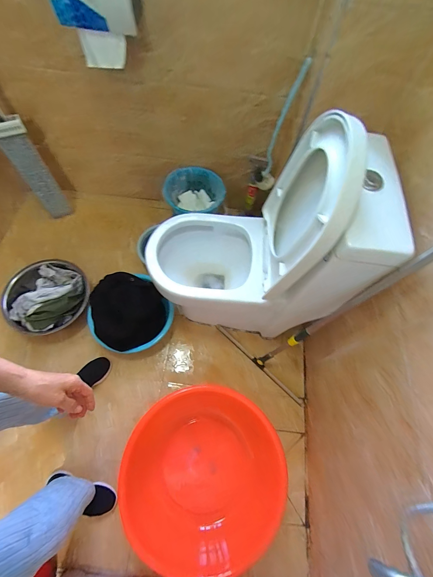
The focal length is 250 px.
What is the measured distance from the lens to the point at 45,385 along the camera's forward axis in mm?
374

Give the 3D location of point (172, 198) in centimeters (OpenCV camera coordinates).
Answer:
(-21.3, -42.9, 126.2)

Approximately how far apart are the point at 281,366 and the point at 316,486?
17.38 inches

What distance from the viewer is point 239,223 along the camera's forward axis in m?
0.946

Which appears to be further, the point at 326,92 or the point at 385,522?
the point at 326,92

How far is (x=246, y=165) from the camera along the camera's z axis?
124.9 centimetres

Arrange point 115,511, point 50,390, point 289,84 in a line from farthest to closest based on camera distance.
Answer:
1. point 289,84
2. point 115,511
3. point 50,390

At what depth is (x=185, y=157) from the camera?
123.3 cm

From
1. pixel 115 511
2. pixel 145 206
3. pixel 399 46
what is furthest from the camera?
pixel 145 206

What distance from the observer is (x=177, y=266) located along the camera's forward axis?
3.461 ft

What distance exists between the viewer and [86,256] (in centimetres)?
132.1

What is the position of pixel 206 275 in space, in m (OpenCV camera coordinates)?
(-0.042, -0.047, 1.090)

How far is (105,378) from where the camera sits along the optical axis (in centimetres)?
104.5

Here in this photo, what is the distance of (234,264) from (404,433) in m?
0.754

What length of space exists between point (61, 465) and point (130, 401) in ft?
1.047

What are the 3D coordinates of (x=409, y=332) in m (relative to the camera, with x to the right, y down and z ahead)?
(0.422, 0.100, 0.551)

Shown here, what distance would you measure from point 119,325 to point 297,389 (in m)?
0.790

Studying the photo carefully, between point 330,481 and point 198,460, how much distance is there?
461 mm

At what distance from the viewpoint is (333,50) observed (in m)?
0.667

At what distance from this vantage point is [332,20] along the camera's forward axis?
62.7cm

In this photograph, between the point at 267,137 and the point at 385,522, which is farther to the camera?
the point at 267,137

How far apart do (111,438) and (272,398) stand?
26.03 inches

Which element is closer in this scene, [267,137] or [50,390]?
[50,390]
